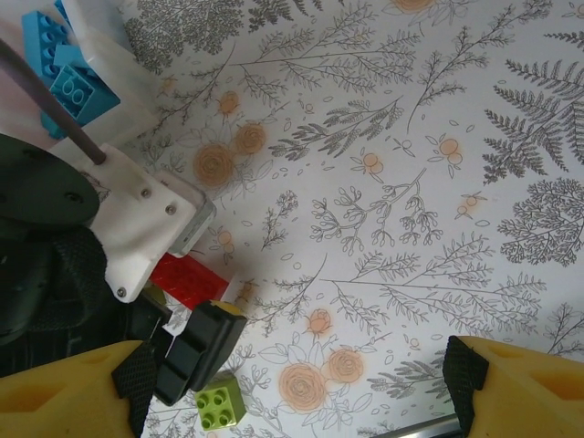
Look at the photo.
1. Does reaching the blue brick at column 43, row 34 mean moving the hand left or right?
left
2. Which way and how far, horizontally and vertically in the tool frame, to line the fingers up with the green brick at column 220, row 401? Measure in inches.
To line the gripper up with the green brick at column 220, row 401 in its own frame, it should move 2.4 inches to the left and 7.3 inches down.
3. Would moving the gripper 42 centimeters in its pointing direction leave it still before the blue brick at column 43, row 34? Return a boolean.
False
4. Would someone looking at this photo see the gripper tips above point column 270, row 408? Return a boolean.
True.
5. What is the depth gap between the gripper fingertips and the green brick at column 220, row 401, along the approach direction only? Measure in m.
0.129 meters forward.
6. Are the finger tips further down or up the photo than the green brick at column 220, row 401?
The finger tips are further up in the photo.
